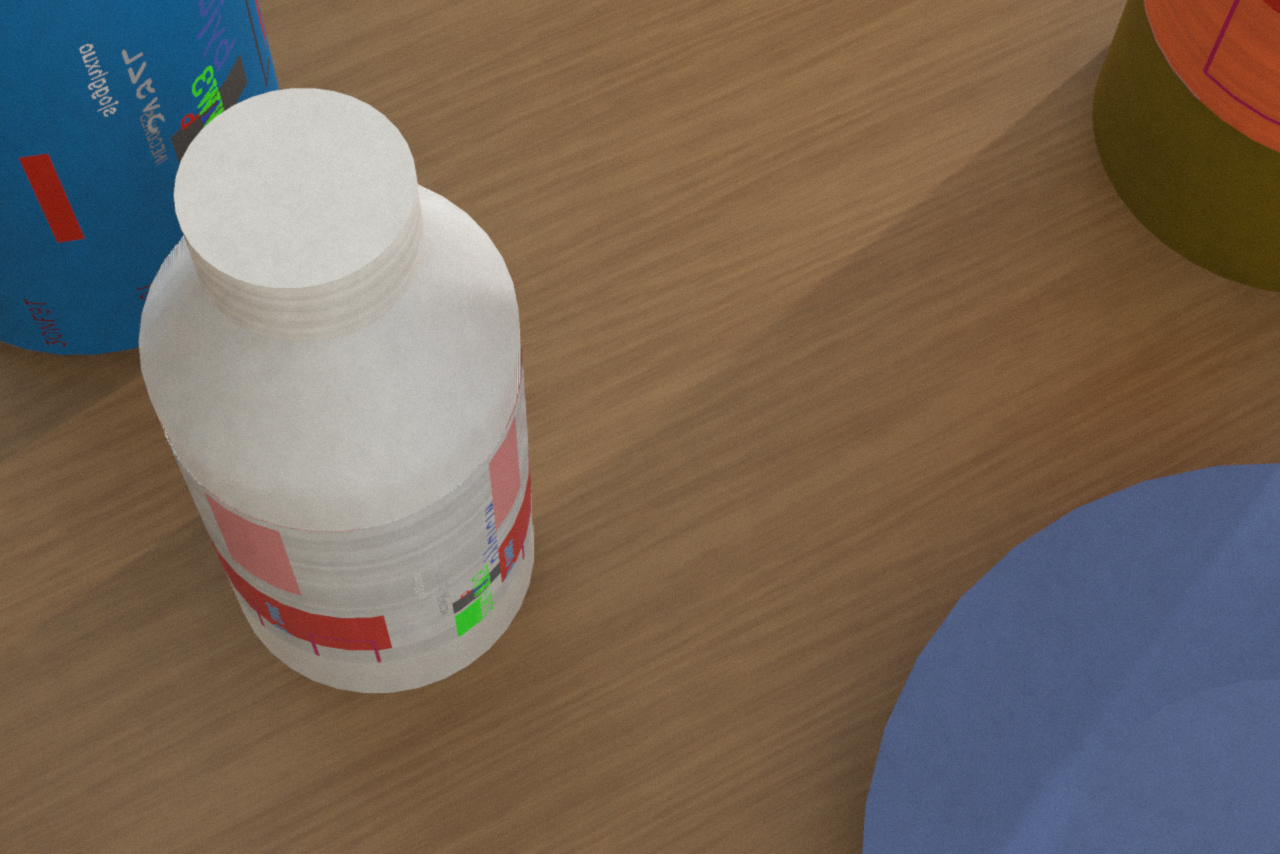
distant one of the surface at [262, 780], the bottle at pixel [343, 393]: the surface at [262, 780]
camera depth of the surface at [458, 398]: 26.0 centimeters
distance camera to the surface at [618, 230]: 37.2 centimeters
the surface at [371, 392] depth estimate: 25.2 centimeters
the surface at [567, 693] camera distance: 32.9 centimeters
3D dist the bottle at pixel [343, 393] to the surface at [458, 398]: 1.7 centimeters
the surface at [262, 780]–the surface at [371, 392] distance: 9.8 centimeters
the surface at [1195, 139] depth: 34.7 centimeters
